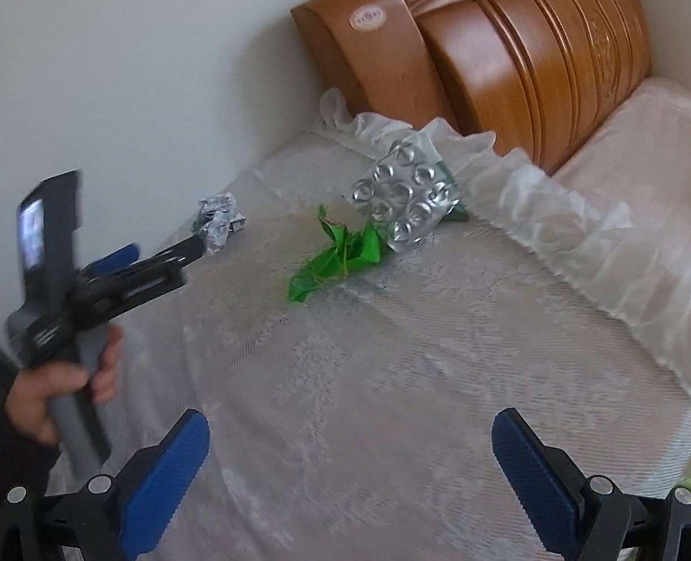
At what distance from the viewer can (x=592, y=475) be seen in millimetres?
143

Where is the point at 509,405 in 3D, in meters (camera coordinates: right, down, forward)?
(0.105, 0.078, 0.192)

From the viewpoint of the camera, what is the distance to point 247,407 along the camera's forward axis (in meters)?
0.258

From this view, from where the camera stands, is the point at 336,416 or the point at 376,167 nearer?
the point at 336,416

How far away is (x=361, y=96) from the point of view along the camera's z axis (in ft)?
1.393

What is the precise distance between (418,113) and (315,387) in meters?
0.413

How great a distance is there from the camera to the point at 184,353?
32.0 centimetres

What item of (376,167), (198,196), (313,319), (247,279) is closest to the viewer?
(376,167)

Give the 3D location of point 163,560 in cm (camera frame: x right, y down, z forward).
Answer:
(-16.3, 23.8, 19.3)

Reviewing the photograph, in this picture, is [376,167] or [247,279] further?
[247,279]

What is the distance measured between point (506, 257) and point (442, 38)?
378 millimetres

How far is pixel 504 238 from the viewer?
26.5 centimetres

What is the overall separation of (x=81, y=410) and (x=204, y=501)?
123 millimetres

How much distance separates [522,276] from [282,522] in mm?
253

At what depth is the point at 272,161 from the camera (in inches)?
19.22

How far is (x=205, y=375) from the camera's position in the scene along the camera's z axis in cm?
29.3

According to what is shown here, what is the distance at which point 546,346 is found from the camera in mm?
203

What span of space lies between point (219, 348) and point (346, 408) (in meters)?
0.142

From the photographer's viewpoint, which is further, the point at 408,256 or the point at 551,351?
the point at 408,256

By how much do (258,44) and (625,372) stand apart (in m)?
0.560

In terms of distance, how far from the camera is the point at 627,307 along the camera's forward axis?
187 millimetres

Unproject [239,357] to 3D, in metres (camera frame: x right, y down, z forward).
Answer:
(-0.094, 0.067, 0.290)

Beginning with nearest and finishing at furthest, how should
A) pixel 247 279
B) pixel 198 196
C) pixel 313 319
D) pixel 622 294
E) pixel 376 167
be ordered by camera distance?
pixel 622 294
pixel 376 167
pixel 313 319
pixel 247 279
pixel 198 196
